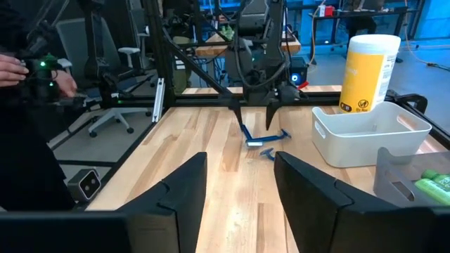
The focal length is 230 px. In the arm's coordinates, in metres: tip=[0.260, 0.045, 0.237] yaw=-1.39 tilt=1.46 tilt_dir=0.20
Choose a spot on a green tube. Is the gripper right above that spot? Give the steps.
Green tube: at (429, 186)
Where the gripper would land: below the image
Offset right in the image ≈ 0.298 m
Offset up in the image ≈ 0.198 m
Image right, in the arm's axes = (cos(yaw), sin(yaw)) = (cos(-1.39), sin(-1.39)) = (0.180, -0.984)
Image up, in the arm's axes = (-sin(yaw), cos(yaw)) = (0.984, 0.180)
Move = offset right × image right + offset up × image up = 0.298 × (0.180, -0.984) + 0.198 × (0.984, 0.180) = (0.248, -0.258) m
Target = tip + move = (0.260, 0.045) + (0.248, -0.258) = (0.508, -0.213) m
Distance to move = √(0.248² + (-0.258)²) = 0.358 m
Lined up (within 0.02 m)? 0.358 ≥ 0.02, so no
